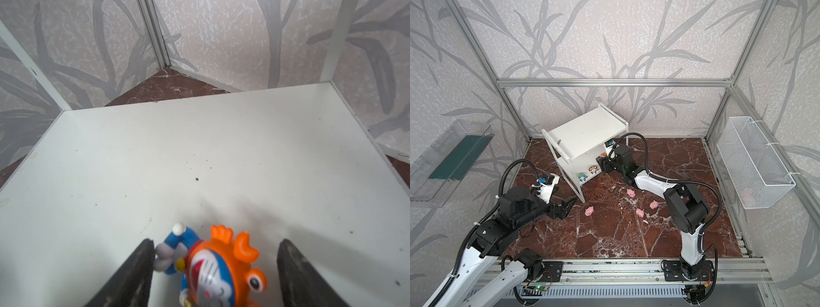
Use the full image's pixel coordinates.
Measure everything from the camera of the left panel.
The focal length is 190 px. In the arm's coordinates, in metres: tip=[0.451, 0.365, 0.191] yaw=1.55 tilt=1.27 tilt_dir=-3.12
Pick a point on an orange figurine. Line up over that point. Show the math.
Orange figurine: pixel (222, 270)
Where the gripper would land: (211, 247)
Offset right in the picture ~ 0.006 m
Offset up in the picture ~ -0.013 m
Picture right, in the arm's axes = (cos(yaw), sin(yaw)) = (cos(1.55), sin(1.55)) = (0.021, 1.000)
Picture up, in the arm's axes = (-sin(yaw), cos(yaw)) = (-1.000, 0.021)
Move = offset right * picture right + offset up * picture up = 0.006 * (0.021, 1.000) + (-0.013) * (-1.000, 0.021) = (0.013, 0.006) m
Target = tip + move = (0.451, 0.365) + (0.013, 0.006) = (0.464, 0.371) m
Length of the move = sqrt(0.013**2 + 0.006**2) = 0.014 m
Lined up already (within 0.02 m)? 0.014 < 0.02, so yes
